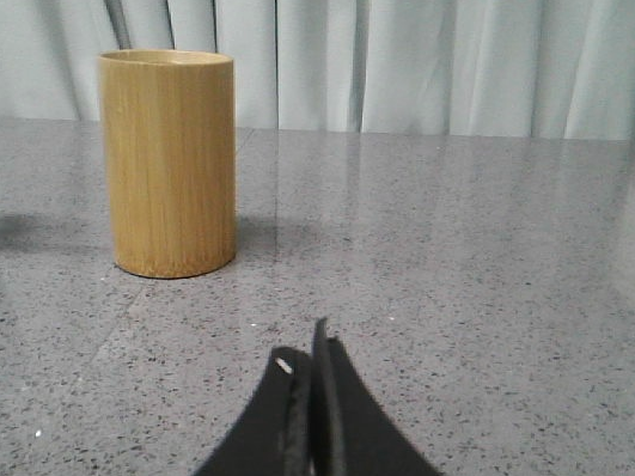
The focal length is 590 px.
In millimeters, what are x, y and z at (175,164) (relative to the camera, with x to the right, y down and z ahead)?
(-82, -42, 336)

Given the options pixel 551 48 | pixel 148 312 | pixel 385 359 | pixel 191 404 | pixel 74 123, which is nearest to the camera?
pixel 191 404

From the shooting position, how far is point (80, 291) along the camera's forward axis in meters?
0.35

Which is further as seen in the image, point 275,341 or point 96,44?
point 96,44

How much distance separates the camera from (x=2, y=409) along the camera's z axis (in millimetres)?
250

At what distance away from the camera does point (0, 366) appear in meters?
0.28

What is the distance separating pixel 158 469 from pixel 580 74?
673 millimetres

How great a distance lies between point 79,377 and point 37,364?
0.083 ft

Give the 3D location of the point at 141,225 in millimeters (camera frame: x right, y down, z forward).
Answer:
(-105, -8, 349)

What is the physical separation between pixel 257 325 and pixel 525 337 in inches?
5.60

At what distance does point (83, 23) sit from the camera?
717mm

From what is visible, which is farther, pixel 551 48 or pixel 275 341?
pixel 551 48

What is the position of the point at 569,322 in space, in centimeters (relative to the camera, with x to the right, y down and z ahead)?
(14.0, 4.7, 33.4)

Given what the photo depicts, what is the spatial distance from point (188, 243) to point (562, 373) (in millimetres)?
216

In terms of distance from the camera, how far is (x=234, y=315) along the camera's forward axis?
1.077 ft

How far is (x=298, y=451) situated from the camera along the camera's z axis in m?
0.08

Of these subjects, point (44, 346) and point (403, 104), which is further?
point (403, 104)

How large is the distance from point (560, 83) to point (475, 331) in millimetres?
512

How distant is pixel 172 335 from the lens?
30.7 cm

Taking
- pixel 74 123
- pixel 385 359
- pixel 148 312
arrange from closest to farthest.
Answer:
pixel 385 359
pixel 148 312
pixel 74 123

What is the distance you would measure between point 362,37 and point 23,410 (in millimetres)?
594

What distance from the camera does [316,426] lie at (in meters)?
0.09

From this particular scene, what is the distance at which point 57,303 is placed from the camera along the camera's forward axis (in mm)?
334
